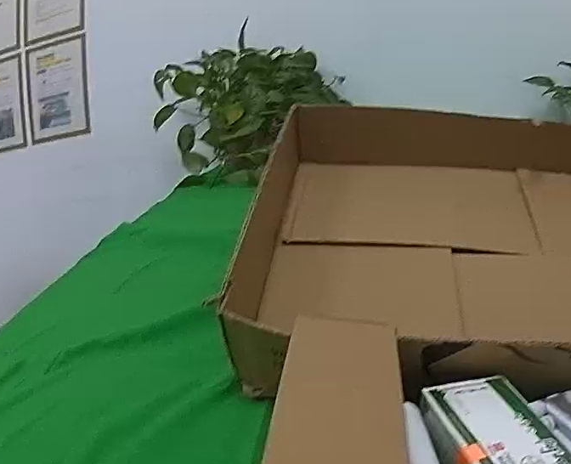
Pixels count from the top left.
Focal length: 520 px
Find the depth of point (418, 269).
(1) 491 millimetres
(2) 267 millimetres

1

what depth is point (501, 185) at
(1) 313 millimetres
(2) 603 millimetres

2

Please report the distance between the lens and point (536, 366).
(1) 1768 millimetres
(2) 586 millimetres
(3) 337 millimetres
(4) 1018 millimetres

3

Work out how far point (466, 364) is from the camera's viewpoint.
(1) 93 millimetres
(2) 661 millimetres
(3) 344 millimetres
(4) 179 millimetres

3

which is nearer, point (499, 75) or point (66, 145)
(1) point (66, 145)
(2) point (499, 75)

2

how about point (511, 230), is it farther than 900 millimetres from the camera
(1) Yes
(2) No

2

